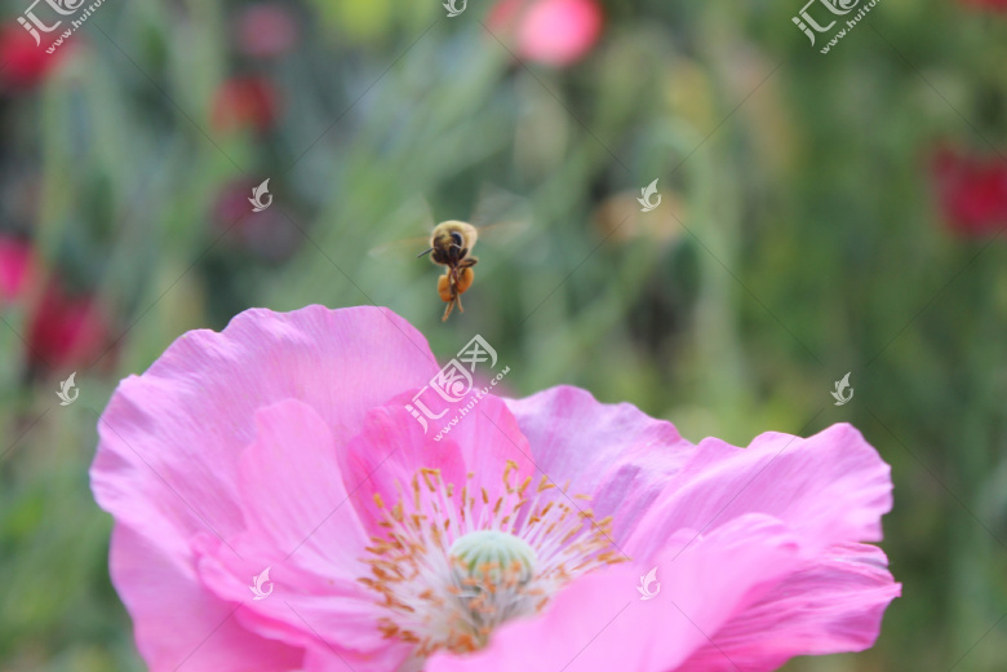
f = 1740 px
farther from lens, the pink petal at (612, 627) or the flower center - The flower center.
